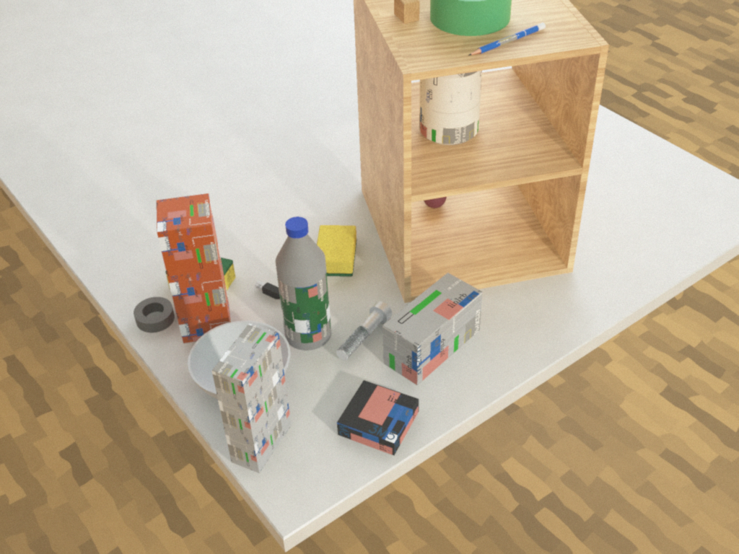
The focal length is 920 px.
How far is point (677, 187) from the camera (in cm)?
157.4
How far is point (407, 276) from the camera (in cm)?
134.5
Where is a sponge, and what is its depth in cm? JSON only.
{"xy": [338, 248], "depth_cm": 143.0}
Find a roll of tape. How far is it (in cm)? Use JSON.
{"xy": [156, 321], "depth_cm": 133.9}
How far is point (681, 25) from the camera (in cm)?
369.9
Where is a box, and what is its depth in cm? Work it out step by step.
Position in the image: (378, 417)
Edges: (347, 405), (409, 428)
Size in the image = sqrt((409 - 347)**2 + (428 - 405)**2) = 66 px
Actual size ~ 8.7 cm
Depth = focal length * actual size / size in the image = 920 * 8.7 / 66 = 121.3 cm
